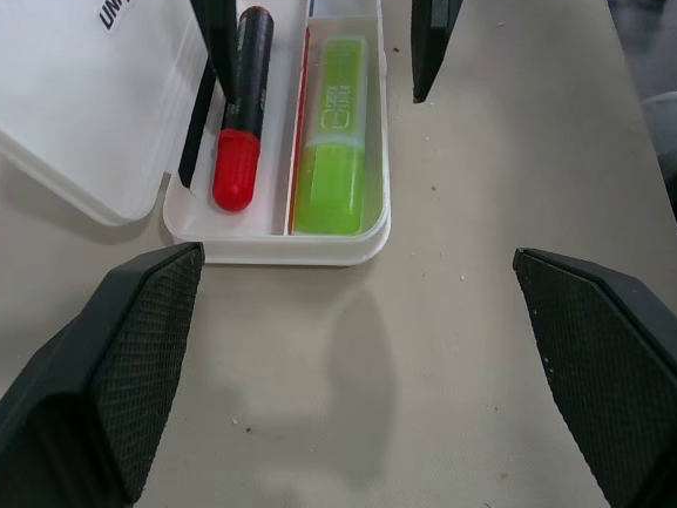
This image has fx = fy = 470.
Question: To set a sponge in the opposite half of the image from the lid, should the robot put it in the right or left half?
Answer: Right

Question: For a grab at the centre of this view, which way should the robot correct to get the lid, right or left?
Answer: Left

